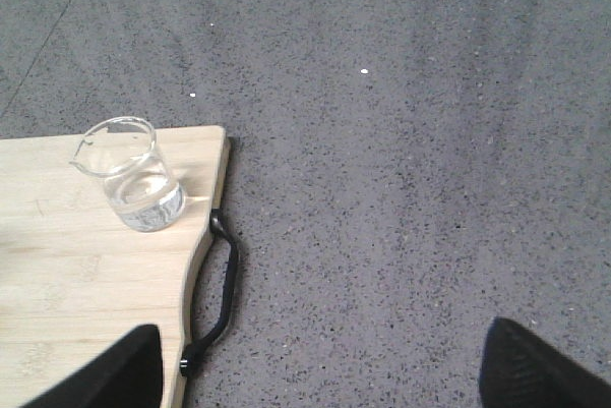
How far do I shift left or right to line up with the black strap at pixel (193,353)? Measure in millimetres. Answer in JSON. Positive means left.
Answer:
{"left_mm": 75}
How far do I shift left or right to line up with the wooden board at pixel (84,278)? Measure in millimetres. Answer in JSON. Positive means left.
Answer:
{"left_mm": 151}
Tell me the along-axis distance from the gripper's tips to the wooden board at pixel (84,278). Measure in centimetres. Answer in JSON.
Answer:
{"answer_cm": 18.6}
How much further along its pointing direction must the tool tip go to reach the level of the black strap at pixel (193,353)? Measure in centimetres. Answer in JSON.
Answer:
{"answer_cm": 14.0}
